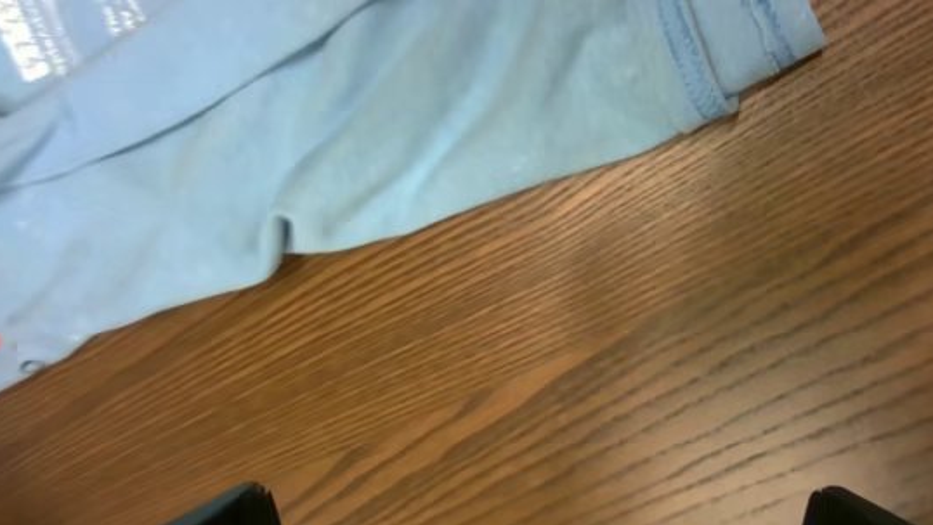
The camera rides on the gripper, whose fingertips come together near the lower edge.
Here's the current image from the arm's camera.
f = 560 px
Along the tool axis, the fabric at 276,129 sits beyond the tool tip by 0.172 m.
Judging by the wrist camera, the tool tip reaches alignment with the fabric at 276,129 by moving up.
In the photo, the fabric at 276,129 is found to the left of the gripper.
